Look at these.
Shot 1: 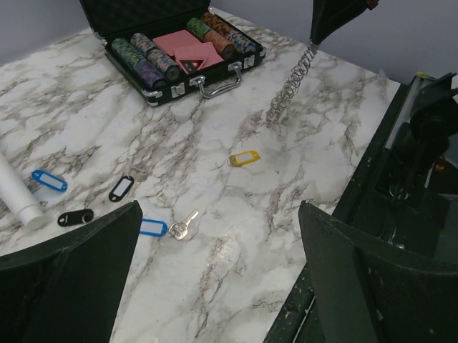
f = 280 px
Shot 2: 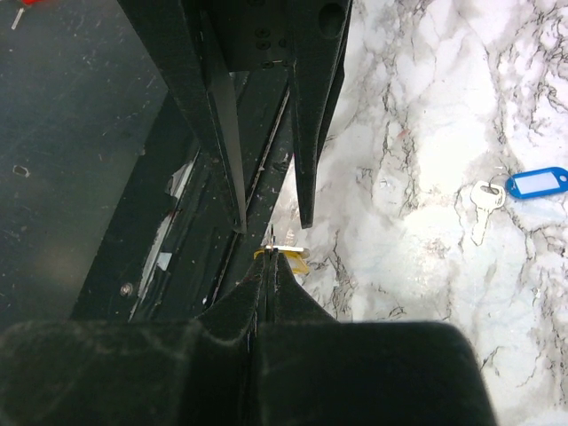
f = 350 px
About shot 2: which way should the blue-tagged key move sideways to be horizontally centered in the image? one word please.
left
